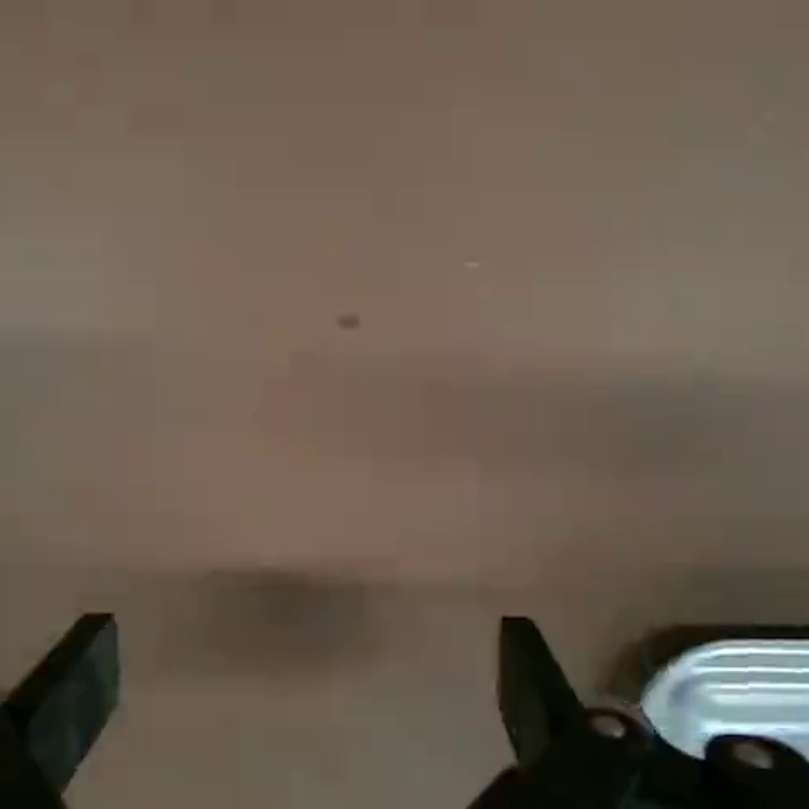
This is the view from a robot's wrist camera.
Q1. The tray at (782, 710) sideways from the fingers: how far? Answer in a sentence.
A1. It's 0.145 metres to the right.

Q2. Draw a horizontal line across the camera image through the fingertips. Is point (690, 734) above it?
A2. No.

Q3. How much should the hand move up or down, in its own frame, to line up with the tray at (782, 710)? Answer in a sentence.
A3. Go 0.049 metres down.

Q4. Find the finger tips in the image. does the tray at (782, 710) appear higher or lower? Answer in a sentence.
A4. In the image, the tray at (782, 710) appears lower than the finger tips.

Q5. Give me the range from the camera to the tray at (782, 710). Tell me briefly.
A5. Approximately 0.204 metres.

